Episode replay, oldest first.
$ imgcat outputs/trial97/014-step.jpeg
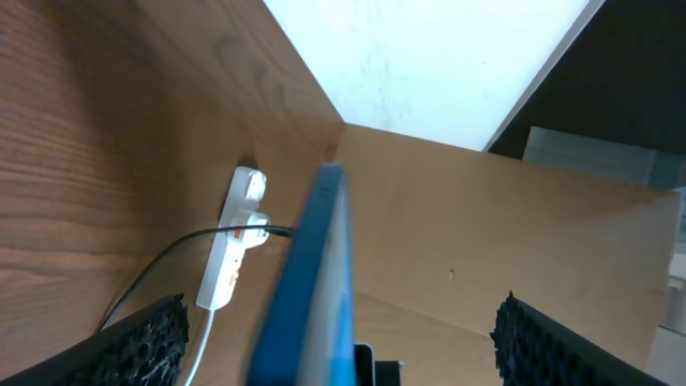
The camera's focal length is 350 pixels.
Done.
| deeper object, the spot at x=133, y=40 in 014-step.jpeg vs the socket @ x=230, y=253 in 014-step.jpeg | The socket @ x=230, y=253 in 014-step.jpeg |
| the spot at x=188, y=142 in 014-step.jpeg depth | 0.39 m |
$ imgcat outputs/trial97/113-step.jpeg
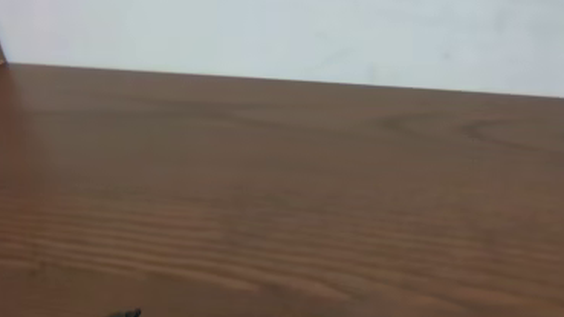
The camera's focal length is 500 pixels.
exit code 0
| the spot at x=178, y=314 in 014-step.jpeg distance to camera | 0.09 m |
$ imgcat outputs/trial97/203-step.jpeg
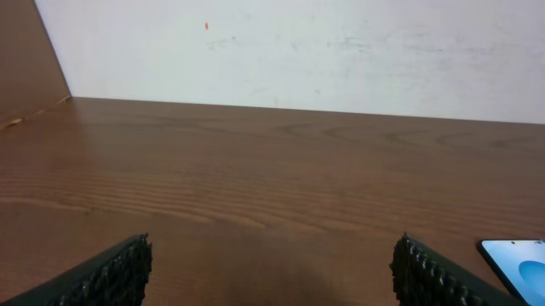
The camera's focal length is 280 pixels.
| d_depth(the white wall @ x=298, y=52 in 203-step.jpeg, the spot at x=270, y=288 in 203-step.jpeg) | 0.29 m |
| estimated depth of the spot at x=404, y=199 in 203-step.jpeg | 0.37 m |
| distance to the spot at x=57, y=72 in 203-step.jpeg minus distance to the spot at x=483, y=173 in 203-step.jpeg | 0.20 m |
